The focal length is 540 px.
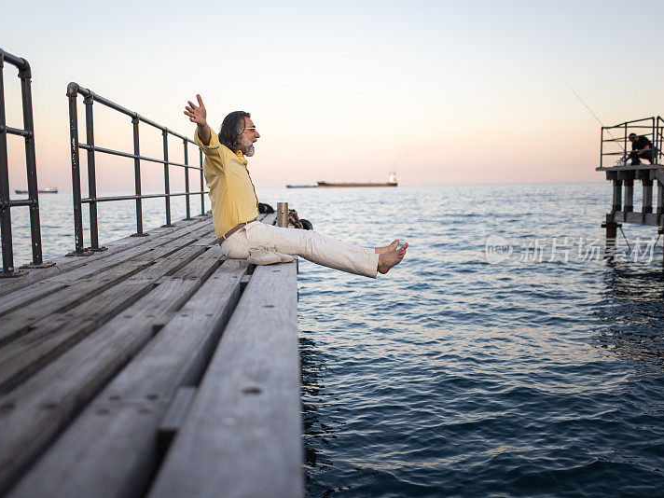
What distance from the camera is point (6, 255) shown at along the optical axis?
3187 mm

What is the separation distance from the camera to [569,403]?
212 inches

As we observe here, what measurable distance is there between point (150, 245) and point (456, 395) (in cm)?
343

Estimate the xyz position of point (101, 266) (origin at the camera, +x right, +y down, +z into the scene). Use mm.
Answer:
(-1611, 121, 3714)

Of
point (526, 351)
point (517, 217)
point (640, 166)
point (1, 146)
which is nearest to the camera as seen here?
point (1, 146)

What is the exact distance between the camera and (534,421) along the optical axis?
4.99 meters

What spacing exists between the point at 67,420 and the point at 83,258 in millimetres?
3139

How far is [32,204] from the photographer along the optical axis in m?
3.48

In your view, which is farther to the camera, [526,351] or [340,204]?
[340,204]

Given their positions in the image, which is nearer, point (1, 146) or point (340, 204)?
point (1, 146)

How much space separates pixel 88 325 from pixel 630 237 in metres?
24.5

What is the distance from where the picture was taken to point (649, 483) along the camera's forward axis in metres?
4.03

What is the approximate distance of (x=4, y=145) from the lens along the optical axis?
3166 millimetres

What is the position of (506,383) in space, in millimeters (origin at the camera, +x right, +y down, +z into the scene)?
(1915, 1478, 5943)

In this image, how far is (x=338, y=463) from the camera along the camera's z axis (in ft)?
14.1

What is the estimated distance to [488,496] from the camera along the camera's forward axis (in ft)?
12.7

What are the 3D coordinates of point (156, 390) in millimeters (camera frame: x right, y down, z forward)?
(-463, 372, 1406)

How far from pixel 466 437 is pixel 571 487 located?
3.09 feet

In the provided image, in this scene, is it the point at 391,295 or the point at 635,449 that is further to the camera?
the point at 391,295

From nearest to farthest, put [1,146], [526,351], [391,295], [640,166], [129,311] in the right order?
[129,311] → [1,146] → [526,351] → [391,295] → [640,166]

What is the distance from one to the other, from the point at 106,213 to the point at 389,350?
44.9m

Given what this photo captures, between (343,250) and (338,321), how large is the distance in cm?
567

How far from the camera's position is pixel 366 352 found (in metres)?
7.20
